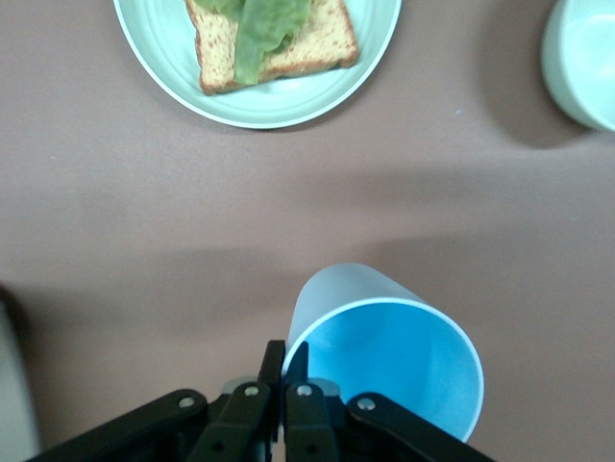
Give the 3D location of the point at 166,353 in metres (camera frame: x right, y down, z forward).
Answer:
(-0.127, 0.104, 0.326)

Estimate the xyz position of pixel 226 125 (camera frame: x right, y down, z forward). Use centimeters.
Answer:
(-6.6, -8.6, 29.3)

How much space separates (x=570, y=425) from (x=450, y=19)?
0.38 metres

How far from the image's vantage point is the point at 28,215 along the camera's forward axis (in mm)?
302

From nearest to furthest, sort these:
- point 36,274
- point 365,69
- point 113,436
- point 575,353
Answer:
1. point 113,436
2. point 365,69
3. point 36,274
4. point 575,353

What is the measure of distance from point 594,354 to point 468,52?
289mm

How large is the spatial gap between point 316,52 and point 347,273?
0.17 metres

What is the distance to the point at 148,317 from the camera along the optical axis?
32.0 centimetres

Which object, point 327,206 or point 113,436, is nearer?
point 113,436

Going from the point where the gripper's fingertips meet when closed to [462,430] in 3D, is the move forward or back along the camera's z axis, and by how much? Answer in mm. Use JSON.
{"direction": "back", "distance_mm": 28}

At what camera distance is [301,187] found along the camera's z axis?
30.3 centimetres

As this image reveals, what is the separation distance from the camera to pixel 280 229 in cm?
30.9

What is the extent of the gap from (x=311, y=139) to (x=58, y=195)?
21.1cm

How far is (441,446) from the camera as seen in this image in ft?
0.30

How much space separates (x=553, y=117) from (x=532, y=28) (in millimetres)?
70

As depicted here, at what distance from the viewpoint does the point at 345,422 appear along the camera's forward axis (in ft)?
0.36

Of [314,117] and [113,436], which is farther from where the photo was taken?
[314,117]

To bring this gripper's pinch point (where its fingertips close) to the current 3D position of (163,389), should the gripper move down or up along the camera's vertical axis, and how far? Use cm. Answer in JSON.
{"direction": "down", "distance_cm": 7.6}

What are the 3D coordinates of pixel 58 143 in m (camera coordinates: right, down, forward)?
(-0.200, -0.072, 0.292)

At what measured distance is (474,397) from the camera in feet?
0.45

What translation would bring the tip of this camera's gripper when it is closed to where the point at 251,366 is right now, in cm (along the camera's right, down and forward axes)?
(-4.2, 5.4, 16.6)

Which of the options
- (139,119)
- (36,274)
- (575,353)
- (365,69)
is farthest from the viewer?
(575,353)

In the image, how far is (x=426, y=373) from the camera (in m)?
0.17

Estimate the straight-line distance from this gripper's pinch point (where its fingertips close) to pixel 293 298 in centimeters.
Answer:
15.6

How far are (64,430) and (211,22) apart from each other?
14.56 inches

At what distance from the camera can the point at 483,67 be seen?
28.9 cm
